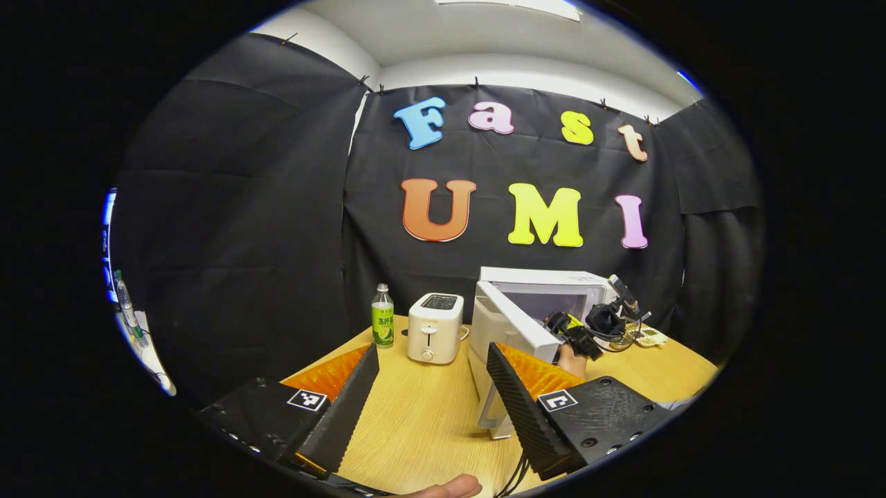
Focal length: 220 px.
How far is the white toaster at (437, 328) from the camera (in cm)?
50.3
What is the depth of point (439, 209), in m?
0.891
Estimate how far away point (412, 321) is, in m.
0.477
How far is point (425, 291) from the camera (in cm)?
87.2
